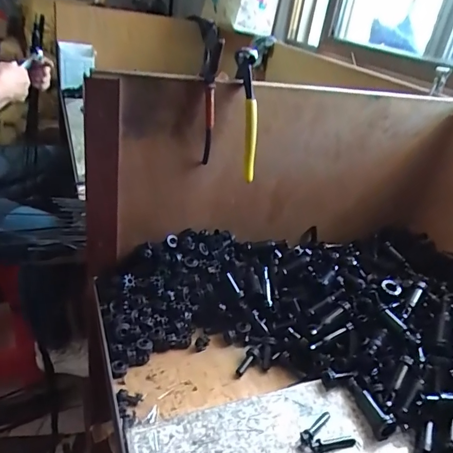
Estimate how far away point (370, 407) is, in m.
0.42
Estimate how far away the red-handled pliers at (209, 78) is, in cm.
48.0
